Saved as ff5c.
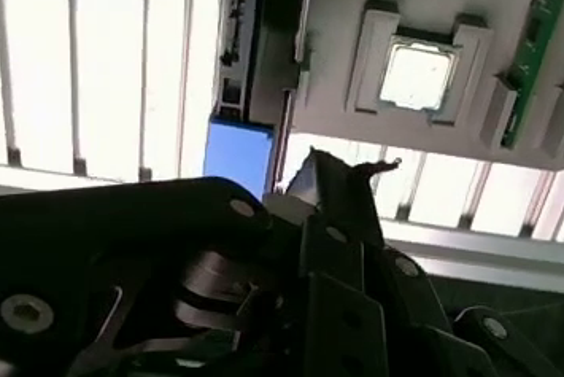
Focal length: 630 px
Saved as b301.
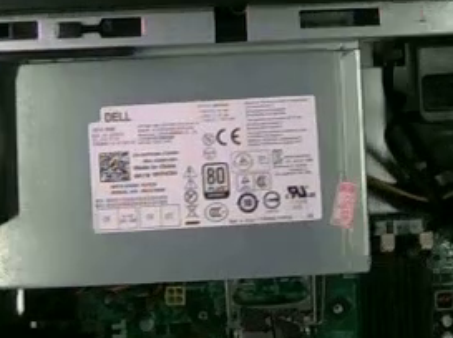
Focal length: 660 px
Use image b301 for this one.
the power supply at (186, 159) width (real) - 0.076 metres
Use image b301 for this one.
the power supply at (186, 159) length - 0.118 metres
